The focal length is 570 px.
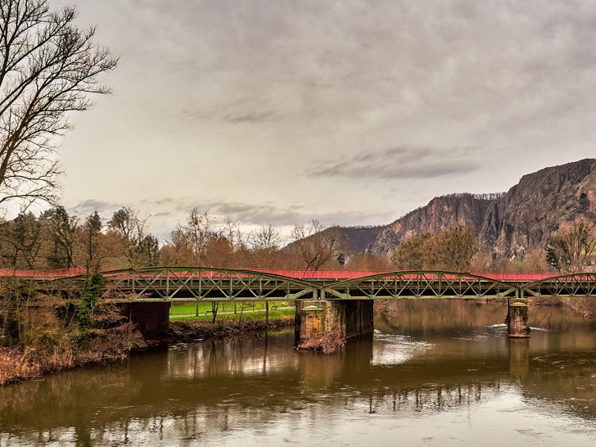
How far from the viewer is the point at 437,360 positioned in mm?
31646

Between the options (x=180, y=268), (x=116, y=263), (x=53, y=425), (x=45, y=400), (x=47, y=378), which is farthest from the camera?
(x=116, y=263)

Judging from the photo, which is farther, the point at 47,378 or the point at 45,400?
the point at 47,378

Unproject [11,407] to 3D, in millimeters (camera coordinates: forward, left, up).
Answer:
(22734, 9500, -6536)

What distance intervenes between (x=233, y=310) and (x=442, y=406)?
36.8m

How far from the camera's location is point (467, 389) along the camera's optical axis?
76.7ft

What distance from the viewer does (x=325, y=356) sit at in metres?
34.0

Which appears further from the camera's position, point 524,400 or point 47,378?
point 47,378

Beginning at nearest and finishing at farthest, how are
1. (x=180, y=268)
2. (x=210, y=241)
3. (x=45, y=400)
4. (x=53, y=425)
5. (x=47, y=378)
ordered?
(x=53, y=425)
(x=45, y=400)
(x=47, y=378)
(x=180, y=268)
(x=210, y=241)

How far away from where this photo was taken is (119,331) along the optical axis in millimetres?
35509

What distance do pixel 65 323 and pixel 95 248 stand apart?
17.0 m

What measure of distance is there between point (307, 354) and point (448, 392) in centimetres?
1331

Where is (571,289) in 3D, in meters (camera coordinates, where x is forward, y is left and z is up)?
(41.70, -21.93, -5.36)

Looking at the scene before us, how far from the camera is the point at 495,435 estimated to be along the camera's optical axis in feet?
53.1

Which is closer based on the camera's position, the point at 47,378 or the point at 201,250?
the point at 47,378

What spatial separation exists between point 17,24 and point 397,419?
23481mm

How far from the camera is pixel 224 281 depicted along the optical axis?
38.2 meters

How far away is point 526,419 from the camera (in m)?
17.8

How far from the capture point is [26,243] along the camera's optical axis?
5646cm

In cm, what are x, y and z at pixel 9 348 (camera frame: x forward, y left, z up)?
(2927, 1226, -574)

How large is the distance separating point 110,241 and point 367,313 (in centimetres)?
2265

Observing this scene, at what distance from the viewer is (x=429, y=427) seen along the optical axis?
17.5 meters

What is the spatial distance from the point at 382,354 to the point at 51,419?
19.1 metres
